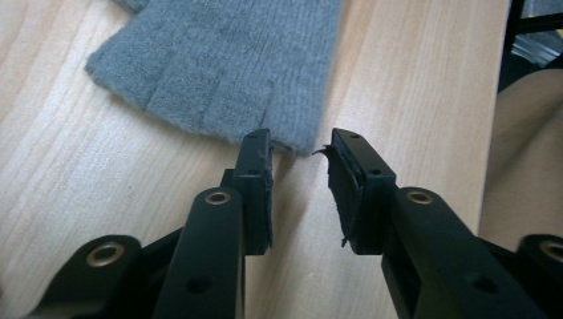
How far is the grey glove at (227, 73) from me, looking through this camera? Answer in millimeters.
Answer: About 133mm.
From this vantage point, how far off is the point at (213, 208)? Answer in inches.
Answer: About 2.8in.
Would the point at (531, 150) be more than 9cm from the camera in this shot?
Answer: Yes.
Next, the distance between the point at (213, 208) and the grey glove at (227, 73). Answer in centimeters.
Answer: About 8.2cm.
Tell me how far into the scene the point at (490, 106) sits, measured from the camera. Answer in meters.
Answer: About 0.158m.
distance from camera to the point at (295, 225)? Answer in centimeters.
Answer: About 12.3cm.
